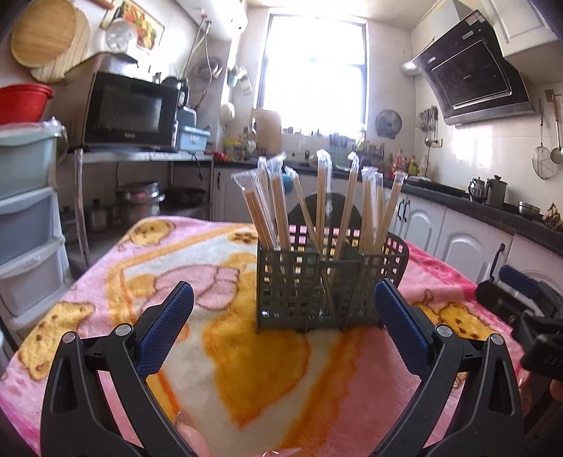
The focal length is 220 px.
When you look at this picture and think about how far things are from the camera, which would you say is nearer, the surface at [175, 305] or the surface at [211, 46]?

The surface at [175, 305] is in front.

Which is at less depth: the surface at [337, 105] or the surface at [223, 70]?

The surface at [223, 70] is nearer the lens.

Give me the range from the camera to the surface at [426, 92]. Roughly is fine.

Its depth is about 1.5 metres.

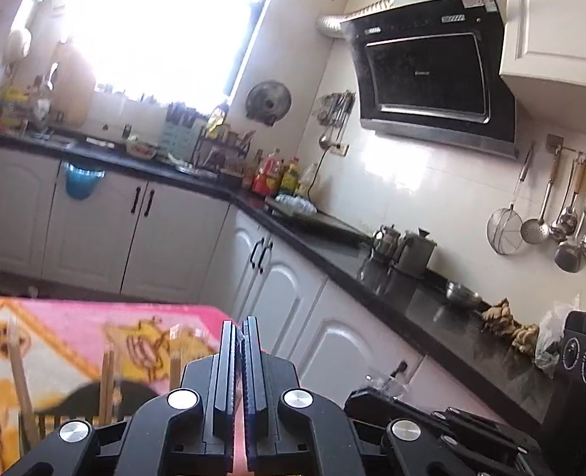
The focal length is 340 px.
When you look at this picture and think about how far things are from the camera, which would you say is nearer, the surface at [391, 157] or the surface at [186, 151]?

The surface at [391, 157] is in front.

Which is at less depth: the surface at [106, 264] or the surface at [324, 214]?

The surface at [106, 264] is nearer the lens.

Give me the range from the camera to the surface at [98, 161]. Roughly is fine.

Its depth is about 1.3 metres.

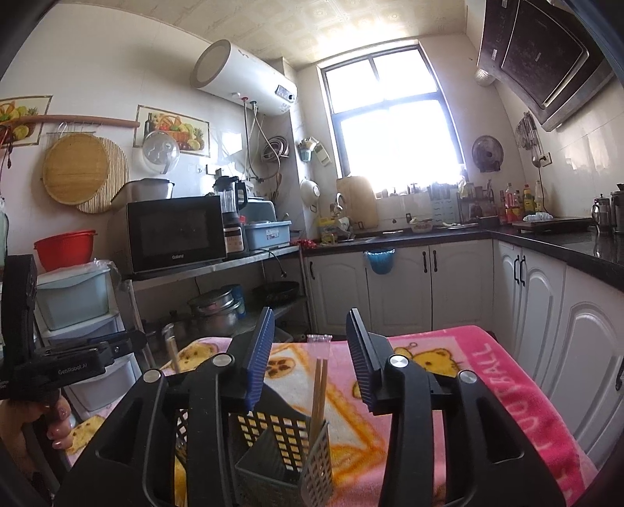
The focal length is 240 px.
When you look at this picture and think about how far things are from the camera, which would you say is nearer, the surface at [483, 110] or the surface at [341, 62]?

The surface at [483, 110] is in front.

Which is at less depth: the surface at [201, 316] or the surface at [334, 458]?

The surface at [334, 458] is nearer the lens.

Give me the range from the camera to the surface at [224, 278]. Roughly is fine.

Its depth is about 1.5 metres.

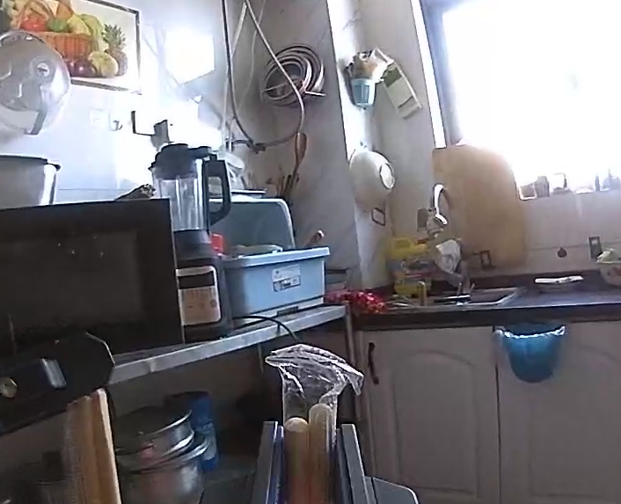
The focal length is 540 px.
When you look at this picture and think about how far things are from the camera, which would you say is nearer, the surface at [130, 429] or the surface at [83, 20]?

The surface at [130, 429] is in front.

Which is at less depth: the surface at [178, 422] or the surface at [486, 230]?

The surface at [178, 422] is nearer the lens.

Give me the range from the camera to the surface at [137, 450]. Roughly is fine.

Its depth is about 0.9 metres.

